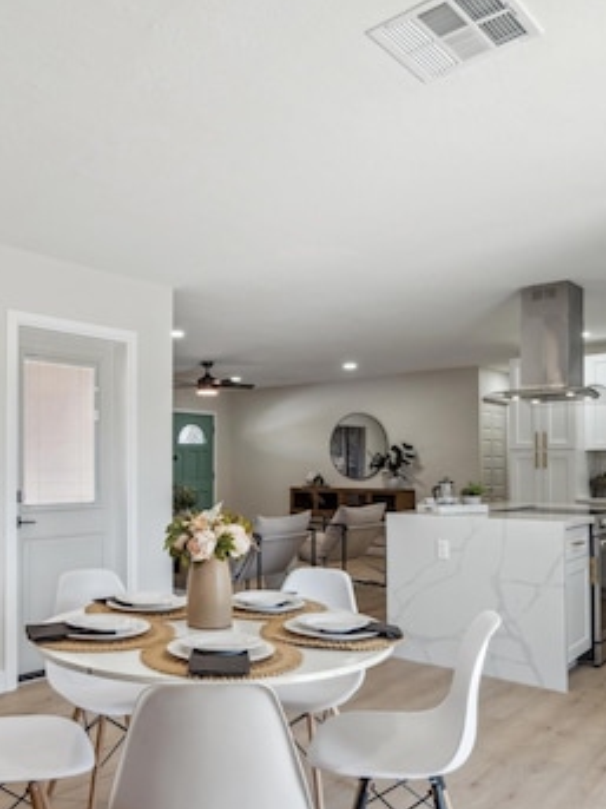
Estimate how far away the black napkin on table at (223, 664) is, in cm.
171.5
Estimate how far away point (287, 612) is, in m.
2.404
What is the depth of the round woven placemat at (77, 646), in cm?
197.3
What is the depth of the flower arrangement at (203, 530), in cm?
212.1
